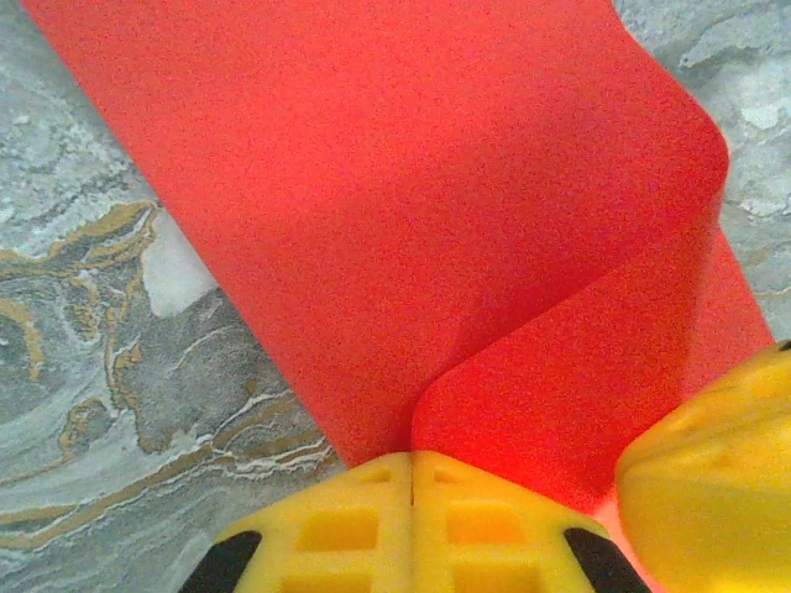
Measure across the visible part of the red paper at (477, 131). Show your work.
Physical size ≈ 9.6 cm
Edge pixels: (235, 302), (623, 30)
Apparent size = √((623 − 235)² + (302 − 30)²) = 474 px
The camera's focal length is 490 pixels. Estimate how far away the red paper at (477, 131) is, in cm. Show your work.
Distance from the camera = focal length × physical size / apparent size = 490 × 9.6 / 474 = 9.9 cm
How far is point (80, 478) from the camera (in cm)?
8.1
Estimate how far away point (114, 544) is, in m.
0.083
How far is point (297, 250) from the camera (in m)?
0.087
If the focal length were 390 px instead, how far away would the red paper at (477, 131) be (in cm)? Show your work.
Distance from the camera = focal length × physical size / apparent size = 390 × 9.6 / 474 = 7.9 cm
